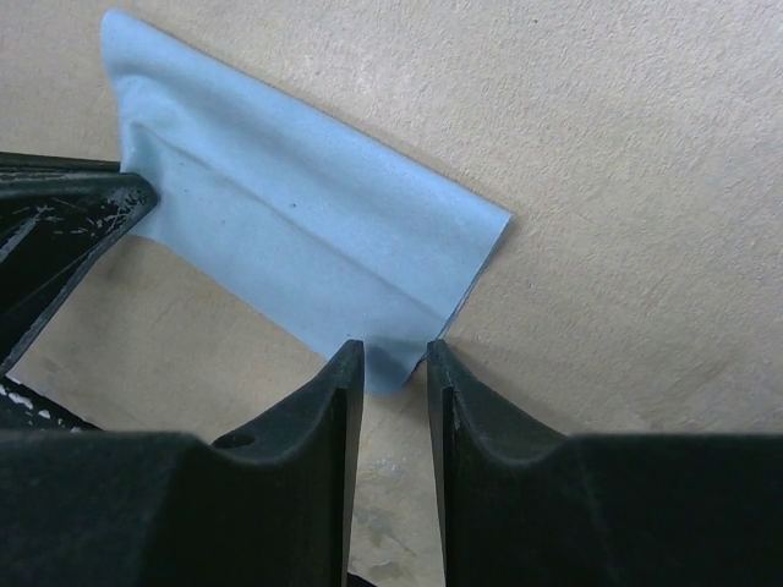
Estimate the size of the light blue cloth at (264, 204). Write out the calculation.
Physical size ≈ 12.9 cm
Endpoints: (120, 124), (456, 311)
Apparent size = √((456 − 120)² + (311 − 124)²) = 385 px
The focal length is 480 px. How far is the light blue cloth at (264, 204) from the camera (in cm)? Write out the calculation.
Distance from the camera = focal length × physical size / apparent size = 480 × 12.9 / 385 = 16.1 cm
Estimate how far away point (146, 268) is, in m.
0.178
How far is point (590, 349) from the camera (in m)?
0.138
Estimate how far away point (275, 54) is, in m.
0.143
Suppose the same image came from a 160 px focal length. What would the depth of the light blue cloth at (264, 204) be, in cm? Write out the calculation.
Distance from the camera = focal length × physical size / apparent size = 160 × 12.9 / 385 = 5.4 cm
